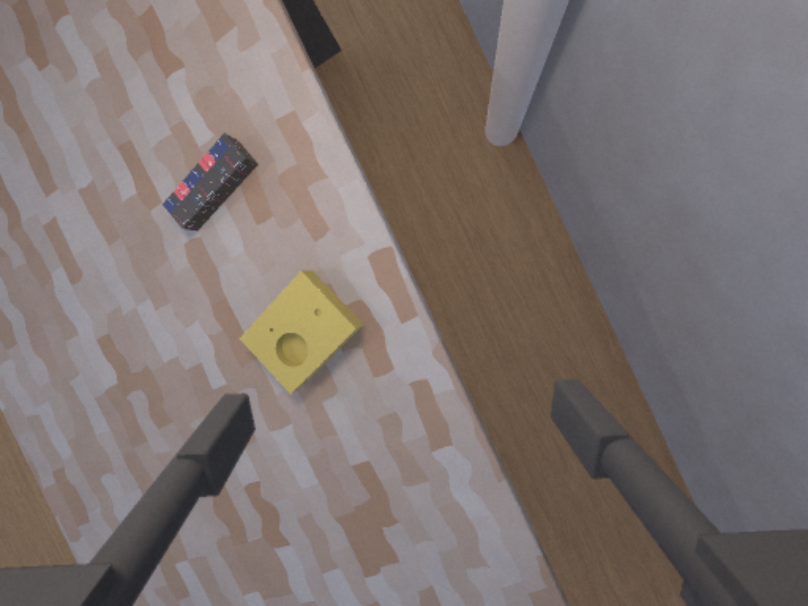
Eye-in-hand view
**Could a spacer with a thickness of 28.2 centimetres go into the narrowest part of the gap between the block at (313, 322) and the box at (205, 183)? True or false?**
False.

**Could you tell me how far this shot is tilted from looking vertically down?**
11°.

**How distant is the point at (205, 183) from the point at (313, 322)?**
21.9 centimetres.

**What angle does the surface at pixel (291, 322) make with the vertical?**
90°.

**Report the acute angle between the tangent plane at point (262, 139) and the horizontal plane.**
0°.

